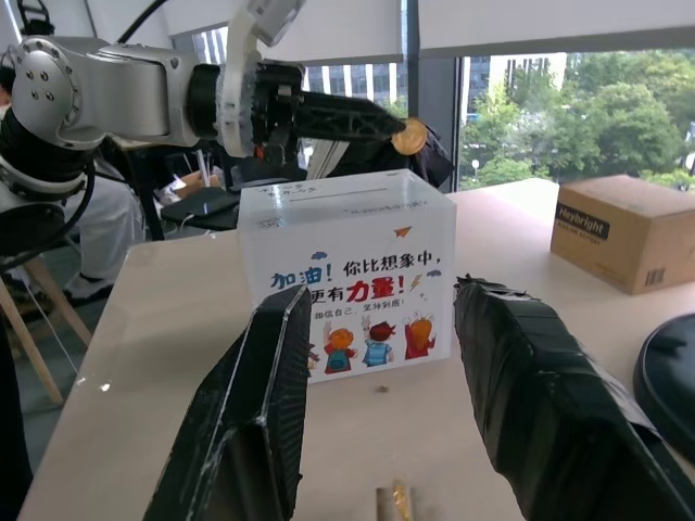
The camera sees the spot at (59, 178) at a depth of 31.6 centimetres.
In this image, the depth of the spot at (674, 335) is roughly 35.5 centimetres.
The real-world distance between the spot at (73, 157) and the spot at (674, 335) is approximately 49.5 centimetres.
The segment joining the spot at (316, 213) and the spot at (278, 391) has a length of 23.8 centimetres.
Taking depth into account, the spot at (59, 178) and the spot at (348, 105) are 21.9 centimetres apart.
